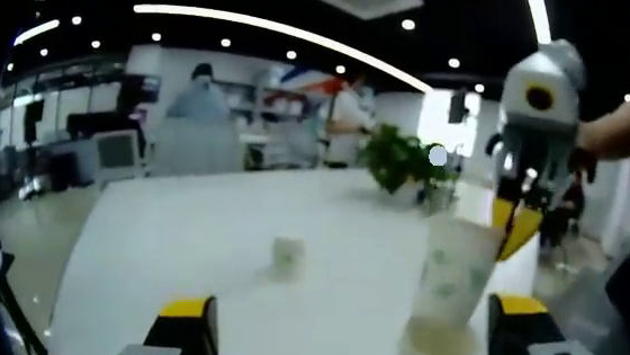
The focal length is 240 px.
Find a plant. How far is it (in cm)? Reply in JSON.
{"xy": [397, 160], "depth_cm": 81.3}
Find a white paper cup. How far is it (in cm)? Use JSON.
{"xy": [462, 248], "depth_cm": 15.4}
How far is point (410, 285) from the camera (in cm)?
42.3
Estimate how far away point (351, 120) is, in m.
1.621
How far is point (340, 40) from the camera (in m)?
3.880
